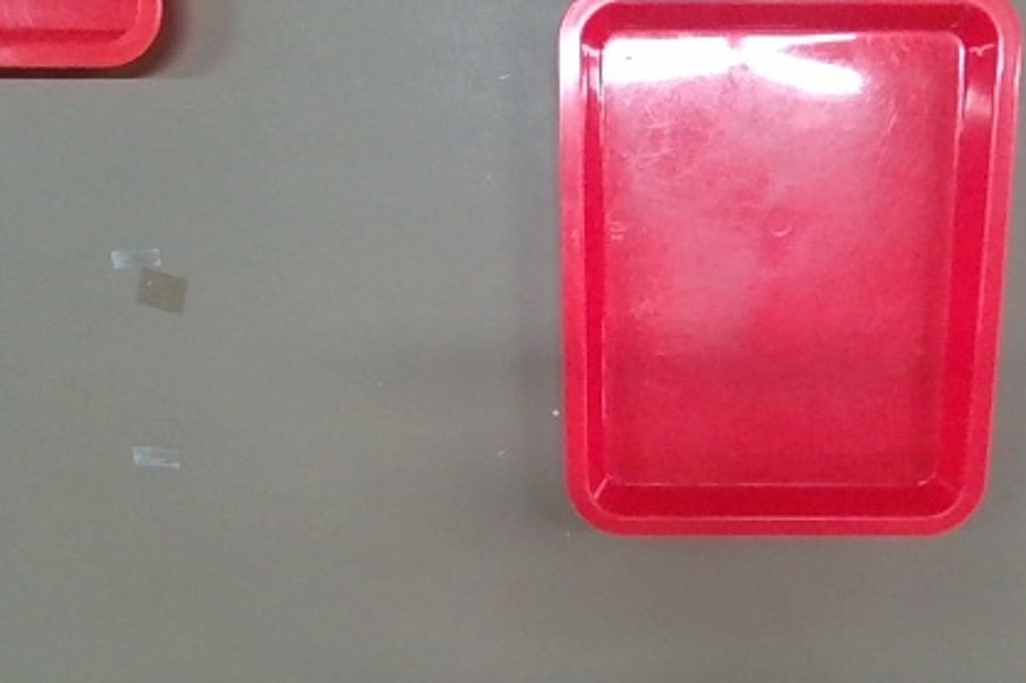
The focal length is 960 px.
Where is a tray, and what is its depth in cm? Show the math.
Pixel: (790, 149)
Edge pixels: (563, 256), (1002, 256)
Apparent size = 1002 − 563 = 439 px
True size ≈ 26.2 cm
Depth = focal length × true size / apparent size = 960 × 26.2 / 439 = 57.3 cm
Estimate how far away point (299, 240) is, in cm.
59.5
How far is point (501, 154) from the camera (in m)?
0.582
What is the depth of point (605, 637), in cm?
65.4
